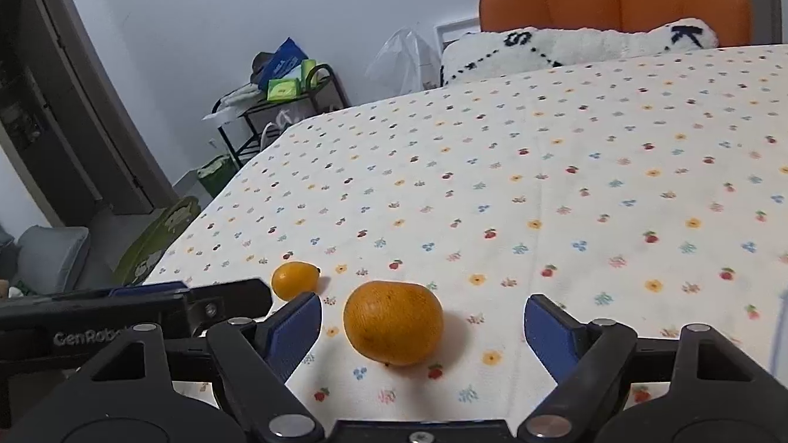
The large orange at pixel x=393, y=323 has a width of 0.044 m.
